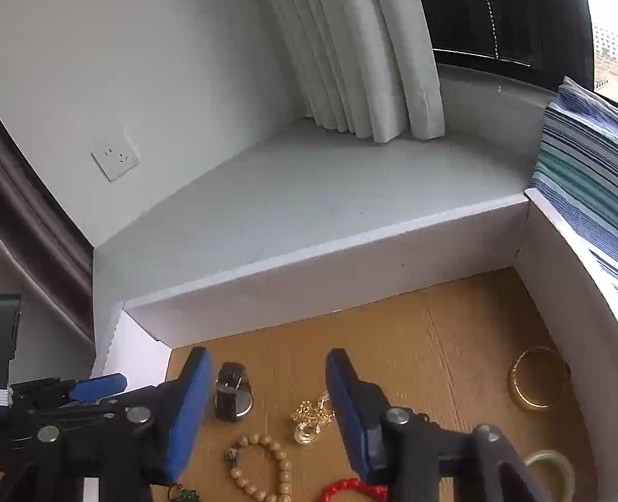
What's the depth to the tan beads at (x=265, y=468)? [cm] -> ~24.1 cm
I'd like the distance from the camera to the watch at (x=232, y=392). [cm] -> ~27.9 cm
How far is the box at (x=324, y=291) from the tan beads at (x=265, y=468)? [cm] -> ~18.8 cm
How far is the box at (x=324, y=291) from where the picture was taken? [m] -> ~0.324 m
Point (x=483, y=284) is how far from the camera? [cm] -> ~32.0 cm
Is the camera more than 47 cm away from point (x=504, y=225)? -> no
